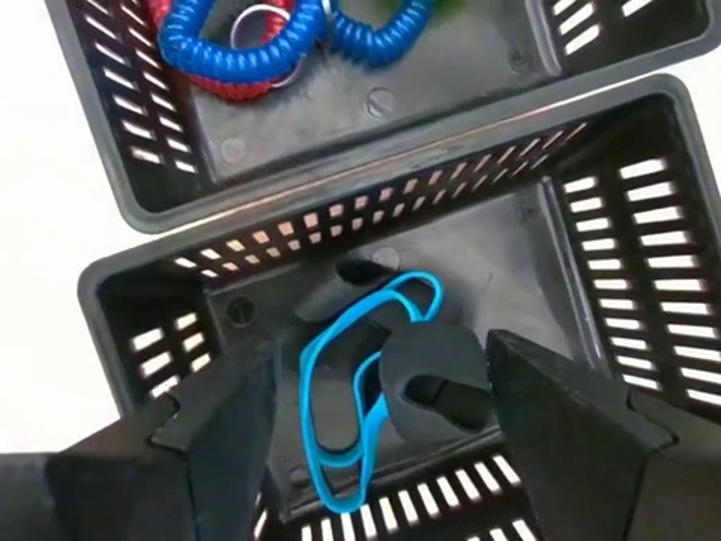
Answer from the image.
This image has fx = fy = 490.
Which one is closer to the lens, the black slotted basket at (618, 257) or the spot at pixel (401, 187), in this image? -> spot at pixel (401, 187)
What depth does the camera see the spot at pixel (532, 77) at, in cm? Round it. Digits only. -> 17
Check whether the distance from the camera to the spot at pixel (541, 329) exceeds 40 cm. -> no
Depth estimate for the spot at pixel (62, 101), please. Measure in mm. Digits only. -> 158
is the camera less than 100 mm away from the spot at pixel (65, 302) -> no
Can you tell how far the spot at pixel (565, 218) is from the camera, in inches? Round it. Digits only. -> 7
